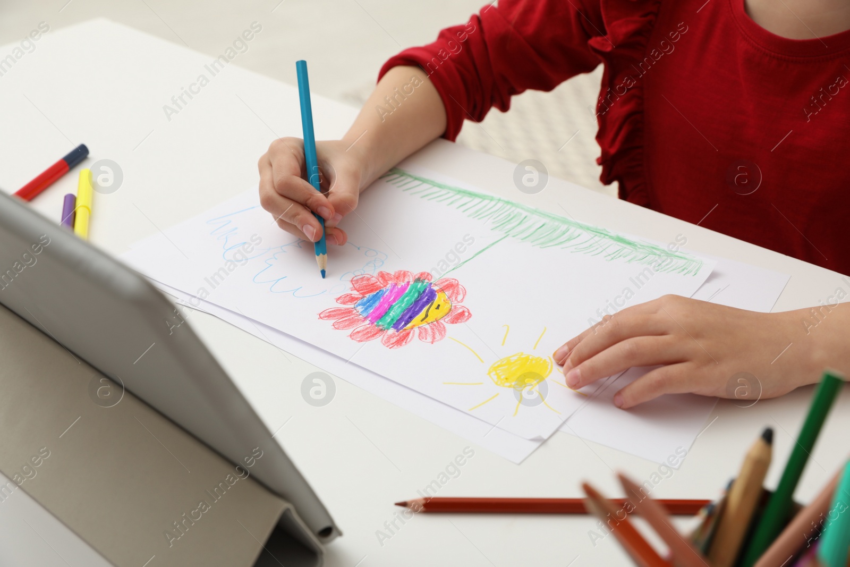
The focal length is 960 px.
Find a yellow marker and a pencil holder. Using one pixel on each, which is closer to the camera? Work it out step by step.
Yellow marker: at (83, 204), depth ≈ 72.3 cm
Pencil holder: at (717, 512), depth ≈ 38.9 cm
Comparison: 38.9 < 72.3
Closer: pencil holder
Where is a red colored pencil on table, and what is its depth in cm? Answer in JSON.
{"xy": [533, 506], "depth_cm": 50.6}
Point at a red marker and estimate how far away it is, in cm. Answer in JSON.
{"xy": [53, 174], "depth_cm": 76.1}
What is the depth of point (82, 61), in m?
0.94
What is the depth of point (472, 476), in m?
0.52
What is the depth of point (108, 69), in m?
0.93
